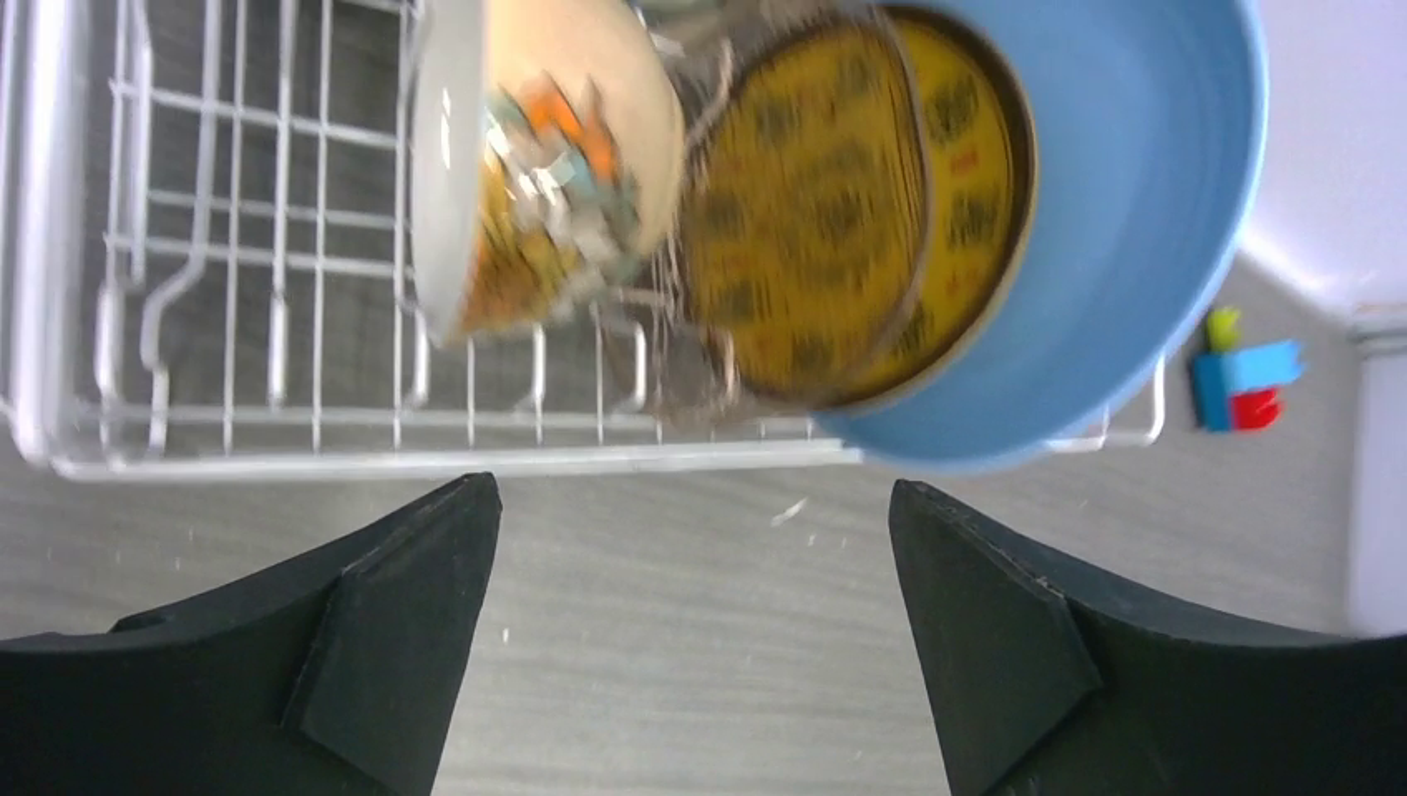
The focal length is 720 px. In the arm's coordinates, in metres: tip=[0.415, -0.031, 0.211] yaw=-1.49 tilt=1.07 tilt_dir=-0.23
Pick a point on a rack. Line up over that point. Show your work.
Rack: at (218, 352)
Spot straight below the gripper: (481, 485)
Error right in the image ≈ -0.100 m
Error up in the image ≈ 0.050 m
Image right, in the arm's axes = (cos(yaw), sin(yaw)) = (cos(-1.49), sin(-1.49)) = (0.081, -0.997)
Image up, in the arm's axes = (-sin(yaw), cos(yaw)) = (0.997, 0.081)
Move = error right × image right + error up × image up = -0.100 × (0.081, -0.997) + 0.050 × (0.997, 0.081) = (0.042, 0.104) m
Goal = tip + move = (0.415, -0.031) + (0.042, 0.104) = (0.457, 0.073) m
Length of the move = √(0.042² + 0.104²) = 0.112 m
Lined up before moving (within 0.02 m)? 0.112 ≥ 0.02, so no
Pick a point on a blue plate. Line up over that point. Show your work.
Blue plate: at (1140, 70)
Spot straight below the gripper: (481, 485)
Error right in the image ≈ 0.139 m
Error up in the image ≈ 0.122 m
Image right, in the arm's axes = (cos(yaw), sin(yaw)) = (cos(-1.49), sin(-1.49)) = (0.081, -0.997)
Image up, in the arm's axes = (-sin(yaw), cos(yaw)) = (0.997, 0.081)
Move = error right × image right + error up × image up = 0.139 × (0.081, -0.997) + 0.122 × (0.997, 0.081) = (0.133, -0.129) m
Goal = tip + move = (0.415, -0.031) + (0.133, -0.129) = (0.548, -0.160) m
Length of the move = √(0.133² + (-0.129)²) = 0.185 m
Lined up before moving (within 0.02 m)? 0.185 ≥ 0.02, so no
